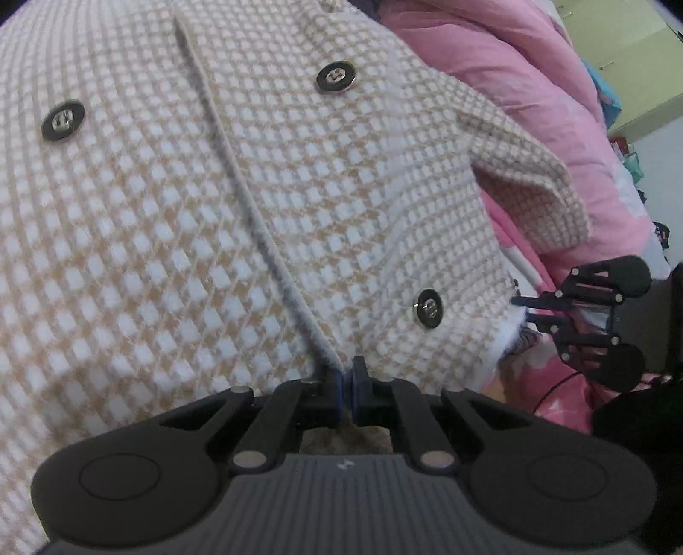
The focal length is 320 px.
### How much distance separates the camera from point (495, 527)? Use millimetres. Just the number.
38

### How much distance separates the camera from point (322, 251)? Use millimetres. Just the number.
147

### How much distance separates the camera from point (576, 296)? Use millimetres. Just the number.
187

### How much distance separates the camera from point (582, 152)? Use millimetres. Just the number.
327

